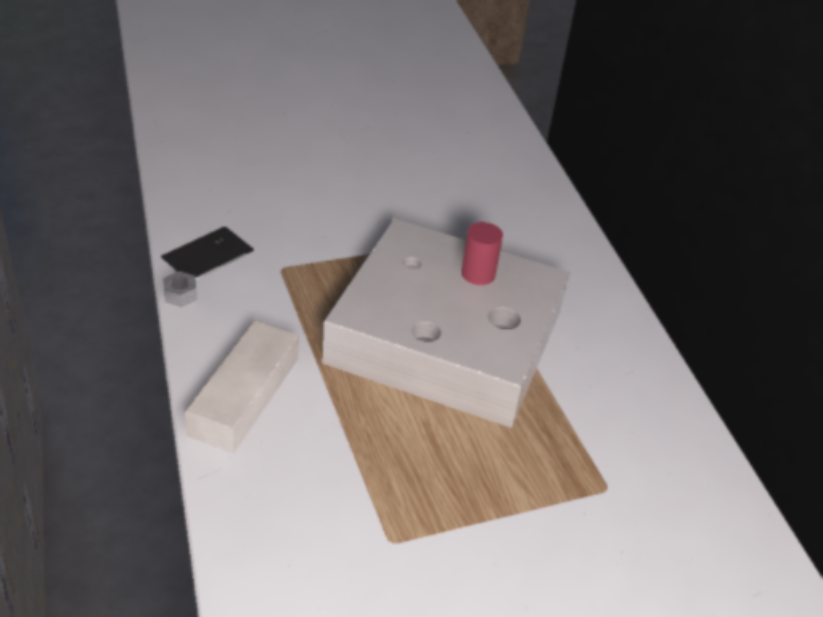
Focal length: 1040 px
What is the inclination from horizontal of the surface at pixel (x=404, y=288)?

around 0 degrees

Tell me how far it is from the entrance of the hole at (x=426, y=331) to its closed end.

around 2.0 cm

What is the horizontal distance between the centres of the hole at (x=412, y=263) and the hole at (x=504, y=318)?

around 11.5 cm

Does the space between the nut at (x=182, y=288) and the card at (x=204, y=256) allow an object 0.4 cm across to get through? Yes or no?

yes

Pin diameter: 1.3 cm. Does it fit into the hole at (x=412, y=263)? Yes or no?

yes

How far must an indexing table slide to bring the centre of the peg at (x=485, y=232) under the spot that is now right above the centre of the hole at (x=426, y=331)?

around 10.4 cm

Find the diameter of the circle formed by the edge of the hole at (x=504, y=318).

around 3.2 cm

